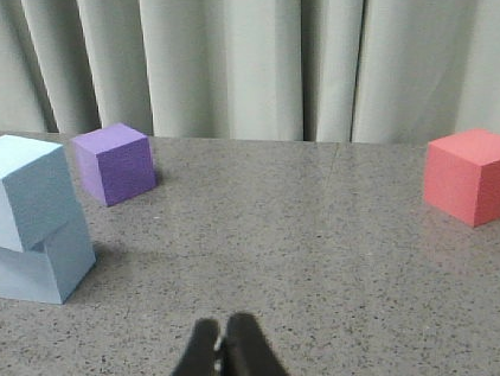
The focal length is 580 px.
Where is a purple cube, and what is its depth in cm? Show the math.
Location: (113, 155)
Edges: (106, 129), (124, 199)
Apparent size = √((124 - 106)² + (199 - 129)²) = 72 px
True size ≈ 7.6 cm
Distance from the camera = focal length × true size / apparent size = 580 × 7.6 / 72 = 61.2 cm
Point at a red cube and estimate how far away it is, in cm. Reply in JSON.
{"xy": [476, 167], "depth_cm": 48.5}
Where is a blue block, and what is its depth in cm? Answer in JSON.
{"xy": [10, 185], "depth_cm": 39.8}
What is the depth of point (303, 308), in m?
0.432
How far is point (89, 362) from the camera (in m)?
0.403
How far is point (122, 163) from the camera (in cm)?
59.1
